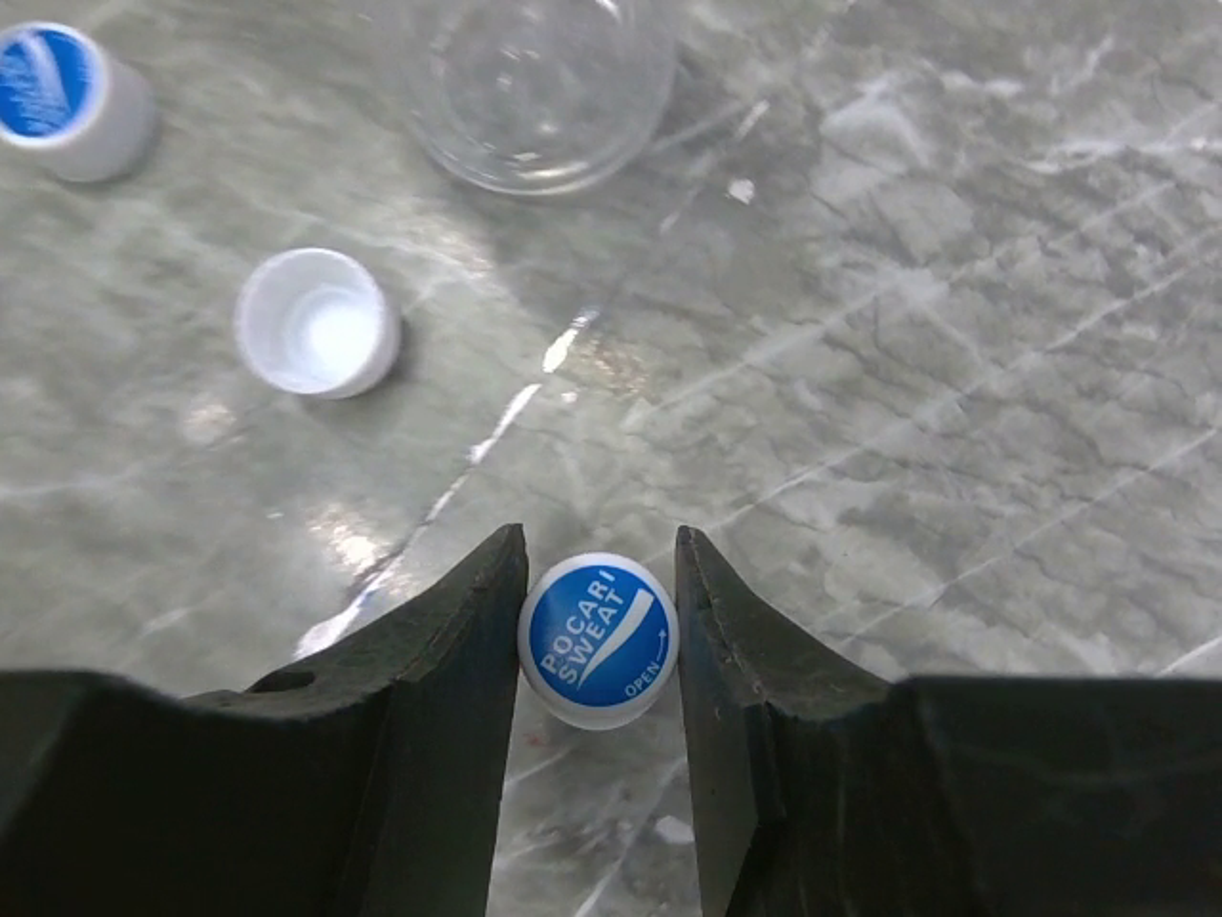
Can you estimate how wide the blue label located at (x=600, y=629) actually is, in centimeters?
It's about 2.4 cm across.
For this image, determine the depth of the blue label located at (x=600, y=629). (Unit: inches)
Estimated at 5.0 in.
